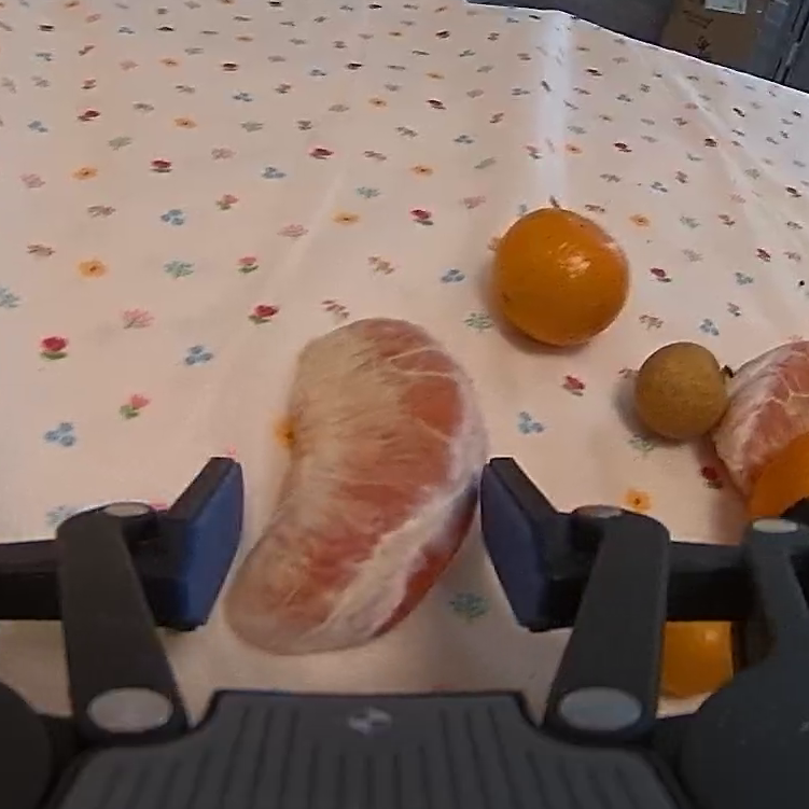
Which side edge of the image is the peeled pomelo segment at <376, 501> not nearer to than the small orange at <562, 278>, right or left?
Answer: right
Scanning the image left to right, which of the small orange at <562, 278> or the peeled pomelo segment would the arm reach last?
Answer: the small orange
Would a stick that only spans the distance from the camera to the peeled pomelo segment be long enough to touch the small orange at <562, 278> from the camera?
Answer: no
